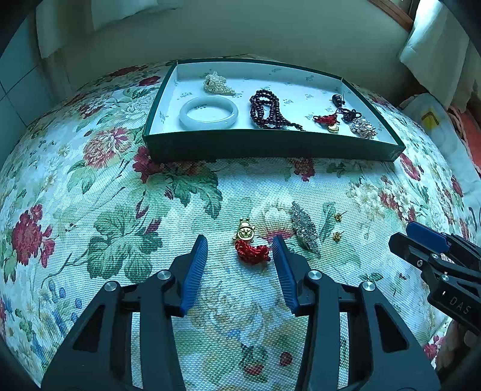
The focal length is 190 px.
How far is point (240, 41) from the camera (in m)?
0.393
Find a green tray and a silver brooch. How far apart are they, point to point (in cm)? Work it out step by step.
Green tray: at (271, 147), depth ≈ 16.7 cm
Silver brooch: at (304, 229), depth ≈ 13.3 cm
Offset in the image plane ≈ 7.2 cm
Depth offset = 16.7 − 13.3 = 3.4 cm
Straight-line distance = √(offset in the image plane² + depth offset²) = √(7.2² + 3.4²) = 8.0 cm
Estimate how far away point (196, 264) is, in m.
0.091
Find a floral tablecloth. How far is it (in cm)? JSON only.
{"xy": [90, 192], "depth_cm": 13.7}
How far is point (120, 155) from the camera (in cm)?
16.5
